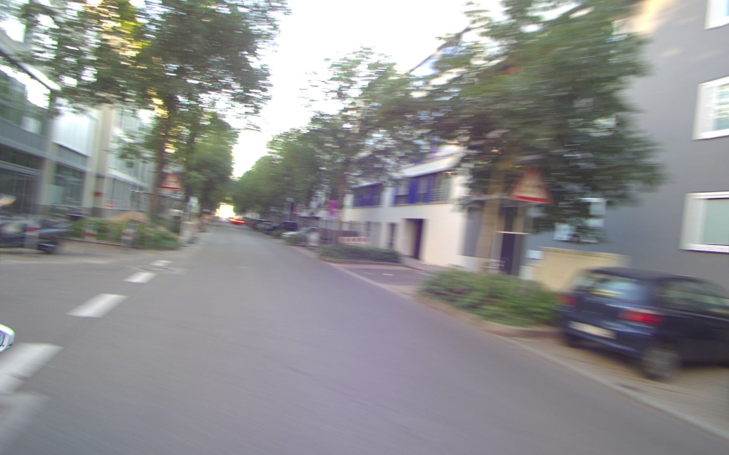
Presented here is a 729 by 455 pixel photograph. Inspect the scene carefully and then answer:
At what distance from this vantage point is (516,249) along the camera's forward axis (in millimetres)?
18525

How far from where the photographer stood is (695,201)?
32.9 ft

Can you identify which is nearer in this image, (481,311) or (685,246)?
(481,311)

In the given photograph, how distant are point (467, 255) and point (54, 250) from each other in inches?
643

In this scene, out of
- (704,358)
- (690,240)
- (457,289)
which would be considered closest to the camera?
(704,358)

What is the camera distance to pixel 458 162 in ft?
29.6

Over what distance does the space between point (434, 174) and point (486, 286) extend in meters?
15.5

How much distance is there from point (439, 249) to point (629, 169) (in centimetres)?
1427

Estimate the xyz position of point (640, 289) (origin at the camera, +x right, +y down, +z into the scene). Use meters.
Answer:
(4.09, 0.74, 5.58)

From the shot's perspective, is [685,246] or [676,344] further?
[685,246]

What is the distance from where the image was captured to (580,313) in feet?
20.3

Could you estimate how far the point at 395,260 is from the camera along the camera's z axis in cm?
2071

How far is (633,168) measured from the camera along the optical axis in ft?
23.2

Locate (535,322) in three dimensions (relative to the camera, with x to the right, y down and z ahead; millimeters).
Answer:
(3432, 1661, 7573)

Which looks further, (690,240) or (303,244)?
(303,244)

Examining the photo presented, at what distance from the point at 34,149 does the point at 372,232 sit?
21.3 m

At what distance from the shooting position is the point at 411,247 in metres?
26.4

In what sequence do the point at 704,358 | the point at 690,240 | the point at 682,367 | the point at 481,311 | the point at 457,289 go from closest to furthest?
the point at 704,358
the point at 682,367
the point at 481,311
the point at 457,289
the point at 690,240

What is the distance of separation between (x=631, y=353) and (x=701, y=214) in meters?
7.13

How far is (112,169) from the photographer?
30390 mm

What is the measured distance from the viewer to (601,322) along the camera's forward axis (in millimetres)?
5835

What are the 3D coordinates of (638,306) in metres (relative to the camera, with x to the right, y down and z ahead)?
(3.98, 0.98, 5.49)

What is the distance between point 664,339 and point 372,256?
15302 mm
